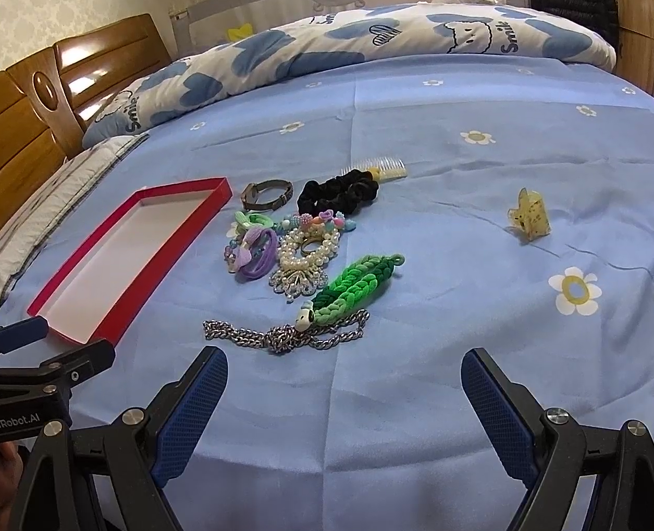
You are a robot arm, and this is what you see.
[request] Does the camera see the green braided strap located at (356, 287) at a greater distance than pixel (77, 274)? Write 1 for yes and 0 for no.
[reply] 0
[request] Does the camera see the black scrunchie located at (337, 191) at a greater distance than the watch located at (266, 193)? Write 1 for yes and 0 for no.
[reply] 0
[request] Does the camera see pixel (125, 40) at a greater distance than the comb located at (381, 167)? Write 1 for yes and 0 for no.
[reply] 1
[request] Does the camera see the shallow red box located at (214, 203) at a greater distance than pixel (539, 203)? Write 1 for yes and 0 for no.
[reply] 1
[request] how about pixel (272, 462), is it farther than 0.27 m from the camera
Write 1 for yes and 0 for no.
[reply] 0
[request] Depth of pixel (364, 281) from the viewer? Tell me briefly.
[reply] The camera is separated from pixel (364, 281) by 22.6 cm.
